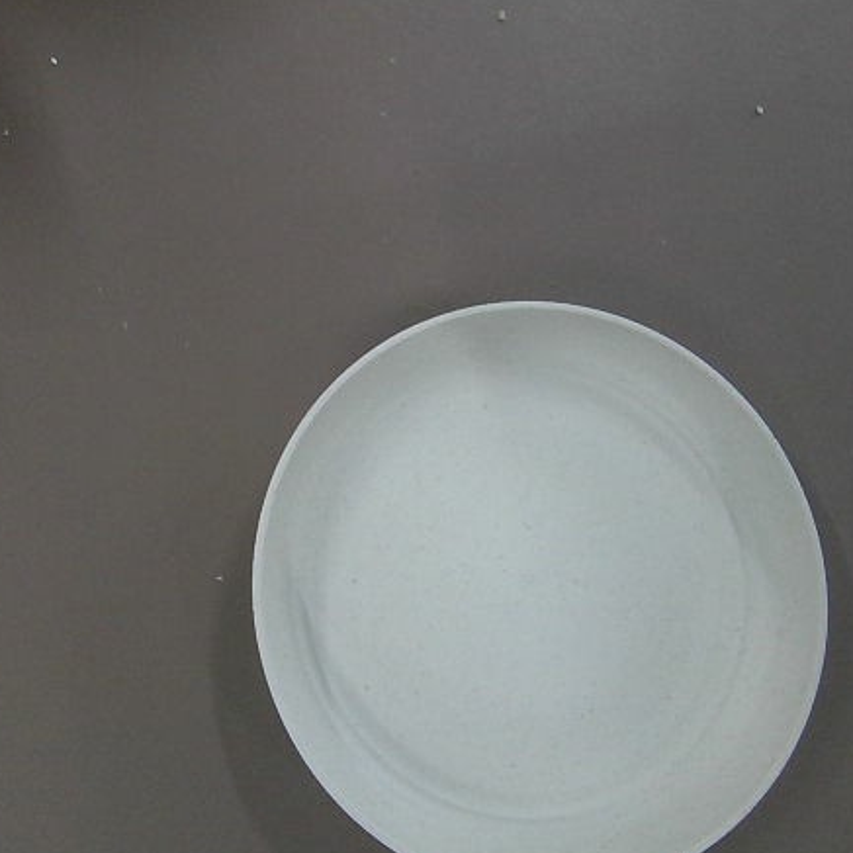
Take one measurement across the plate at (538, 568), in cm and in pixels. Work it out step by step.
True size ≈ 20.1 cm
Edge pixels: (253, 592), (824, 592)
Apparent size = 824 − 253 = 571 px
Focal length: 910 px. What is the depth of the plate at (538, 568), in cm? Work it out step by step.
Distance from the camera = focal length × true size ÷ apparent size = 910 × 20.1 ÷ 571 = 32.0 cm
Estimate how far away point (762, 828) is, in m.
0.32
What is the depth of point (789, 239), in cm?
36.7
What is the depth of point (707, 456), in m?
0.34
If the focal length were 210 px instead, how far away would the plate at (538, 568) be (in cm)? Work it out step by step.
Distance from the camera = focal length × true size ÷ apparent size = 210 × 20.1 ÷ 571 = 7.4 cm
